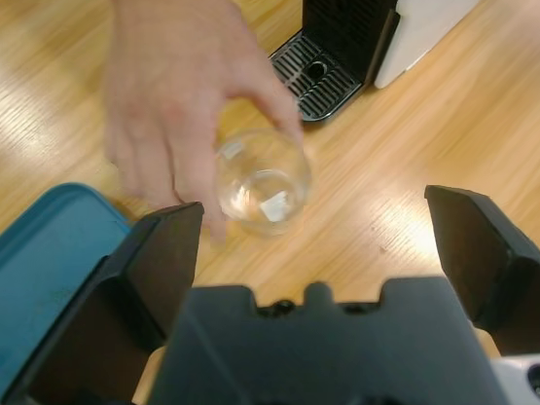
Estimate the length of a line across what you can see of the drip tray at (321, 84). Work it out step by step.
Physical size ≈ 8.4 cm
Edge pixels: (279, 48), (339, 108)
Size in the image = √((339 − 279)² + (108 − 48)²) = 85 px
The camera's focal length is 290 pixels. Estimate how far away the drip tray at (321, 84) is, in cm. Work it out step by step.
Depth = focal length × physical size ÷ size in the image = 290 × 8.4 ÷ 85 = 28.7 cm
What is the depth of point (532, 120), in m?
0.32
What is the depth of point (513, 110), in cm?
31.9
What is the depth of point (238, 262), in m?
0.27
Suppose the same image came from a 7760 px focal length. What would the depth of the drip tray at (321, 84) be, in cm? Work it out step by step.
Depth = focal length × physical size ÷ size in the image = 7760 × 8.4 ÷ 85 = 766.9 cm
